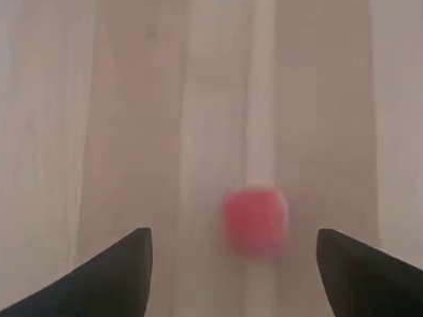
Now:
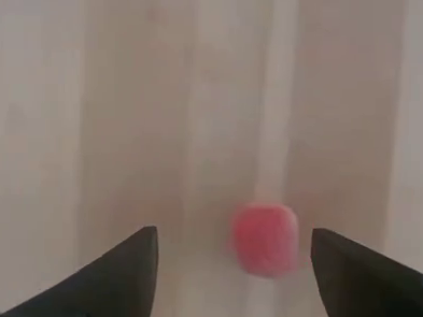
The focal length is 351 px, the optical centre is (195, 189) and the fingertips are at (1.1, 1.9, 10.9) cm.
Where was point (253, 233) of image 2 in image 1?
[245, 216]
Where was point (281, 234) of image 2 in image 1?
[272, 215]
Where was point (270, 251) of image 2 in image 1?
[263, 231]
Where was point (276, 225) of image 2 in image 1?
[267, 207]
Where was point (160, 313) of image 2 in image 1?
[156, 309]
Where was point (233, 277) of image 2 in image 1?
[228, 266]
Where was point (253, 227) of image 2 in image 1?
[244, 210]
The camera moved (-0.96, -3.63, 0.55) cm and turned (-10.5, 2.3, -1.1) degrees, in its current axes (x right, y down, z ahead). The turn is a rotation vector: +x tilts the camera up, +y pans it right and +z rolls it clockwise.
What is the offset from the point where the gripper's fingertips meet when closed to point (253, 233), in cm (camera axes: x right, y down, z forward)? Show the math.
In image 1: (245, 216)
Lens distortion: small
Without the rotation = (245, 216) rotated by (10.5, -2.3, 1.1) degrees = (231, 152)
Shift in y = 152 - 233 = -81 px
Pixels from centre = 152 - 189 = -37 px
Depth = (focal length * move down - pixels from centre * move ahead) / shift = (351 * (-3.63) - (-37) * 0.55) / (-81) = (-1274.13 - (-20.35)) / (-81) = -1253.78 / (-81) = 15.5 cm
Right of the camera = (x - centre x) * depth / focal length = (253 - 195) * 15.5 / 351 = 2.6 cm
Down from the camera = (y - centre y) * depth / focal length = (233 - 189) * 15.5 / 351 = 1.9 cm
Offset = (right, down, depth) - fingertips = (2.6, 1.9, 15.5) - (1.1, 1.9, 10.9) = (1.5, 0.0, 4.6) cm
Would the fingertips close on that exact spot? no
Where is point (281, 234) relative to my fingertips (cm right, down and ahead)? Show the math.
In image 1: (272, 215)
Lens distortion: small
Without the rotation = (272, 215) rotated by (10.5, -2.3, 1.1) degrees = (258, 152)
Shift in y = 152 - 234 = -82 px
Pixels from centre = 152 - 189 = -37 px
Depth = (focal length * move down - pixels from centre * move ahead) / shift = (351 * (-3.63) - (-37) * 0.55) / (-82) = (-1274.13 - (-20.35)) / (-82) = -1253.78 / (-82) = 15.3 cm
Right of the camera = (x - centre x) * depth / focal length = (281 - 195) * 15.3 / 351 = 3.7 cm
Down from the camera = (y - centre y) * depth / focal length = (234 - 189) * 15.3 / 351 = 2.0 cm
Offset = (right, down, depth) - fingertips = (3.7, 2.0, 15.3) - (1.1, 1.9, 10.9) = (2.6, 0.1, 4.4) cm
Would the fingertips close on that exact spot? no
